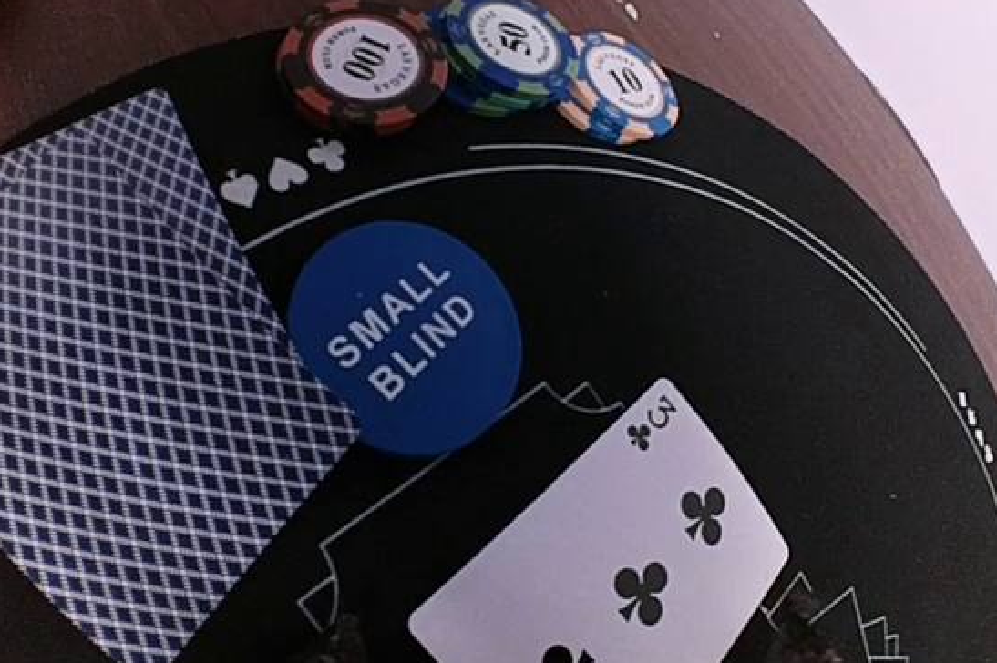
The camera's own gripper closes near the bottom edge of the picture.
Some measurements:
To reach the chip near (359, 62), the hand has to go left.
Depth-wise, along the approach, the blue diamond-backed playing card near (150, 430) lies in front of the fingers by 0.4 inches.
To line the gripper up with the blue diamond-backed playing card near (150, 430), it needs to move 2.8 inches to the left.
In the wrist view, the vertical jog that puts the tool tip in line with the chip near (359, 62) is 3.6 inches up.
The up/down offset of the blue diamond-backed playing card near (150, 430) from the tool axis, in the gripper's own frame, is 1.4 inches up.
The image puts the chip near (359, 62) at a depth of 5.1 inches.
